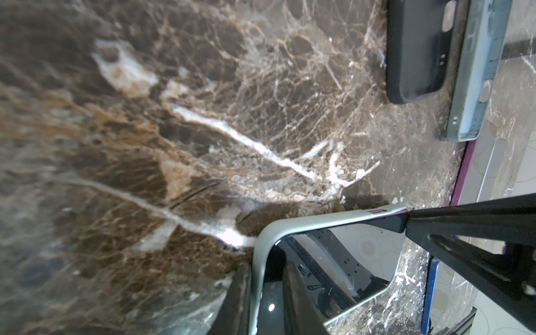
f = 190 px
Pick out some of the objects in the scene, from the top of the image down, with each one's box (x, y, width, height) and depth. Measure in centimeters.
1. black phone case: [386, 0, 67, 104], 13.9 cm
2. blue phone case: [446, 0, 66, 142], 20.2 cm
3. blue phone case: [421, 257, 19, 78], 27.1 cm

